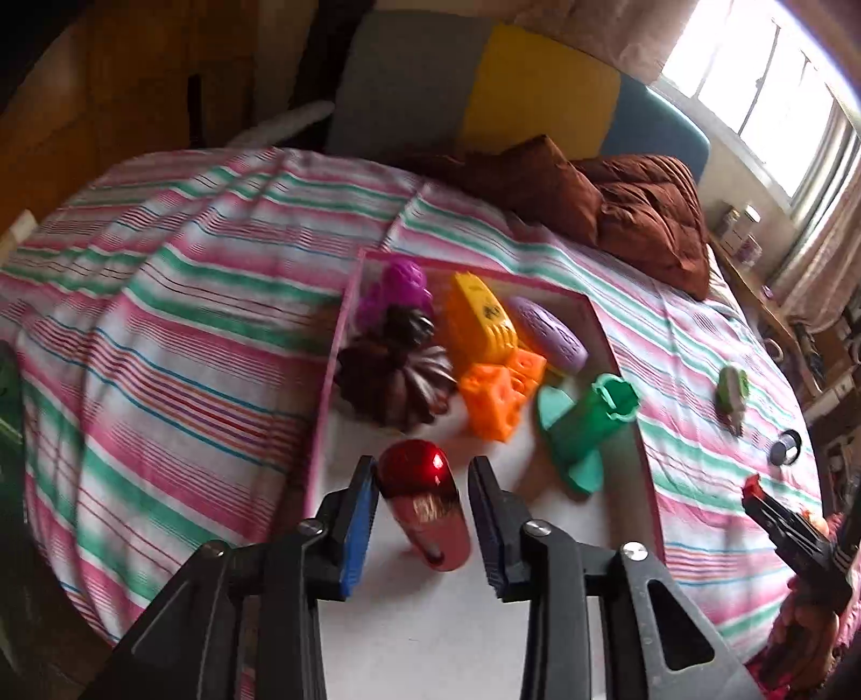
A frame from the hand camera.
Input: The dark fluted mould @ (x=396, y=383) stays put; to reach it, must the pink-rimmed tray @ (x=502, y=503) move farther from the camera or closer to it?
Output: farther
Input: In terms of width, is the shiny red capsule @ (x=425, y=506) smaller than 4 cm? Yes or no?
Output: yes
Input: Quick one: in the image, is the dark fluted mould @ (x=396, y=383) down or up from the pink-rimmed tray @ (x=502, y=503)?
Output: up
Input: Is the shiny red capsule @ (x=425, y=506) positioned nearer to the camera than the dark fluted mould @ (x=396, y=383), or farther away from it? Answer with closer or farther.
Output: closer
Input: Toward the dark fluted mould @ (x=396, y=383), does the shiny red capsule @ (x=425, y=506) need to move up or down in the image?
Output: up
